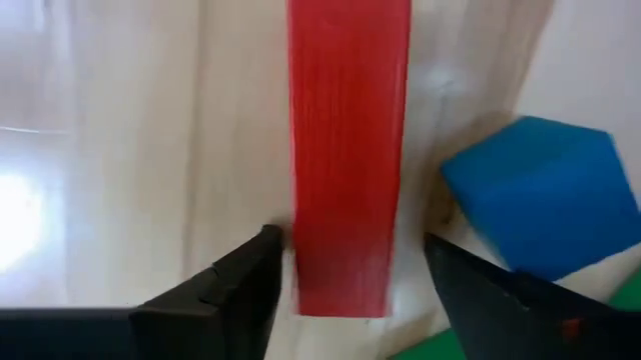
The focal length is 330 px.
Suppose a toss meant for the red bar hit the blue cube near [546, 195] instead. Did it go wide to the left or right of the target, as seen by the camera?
Right
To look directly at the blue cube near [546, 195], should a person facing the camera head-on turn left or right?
Left
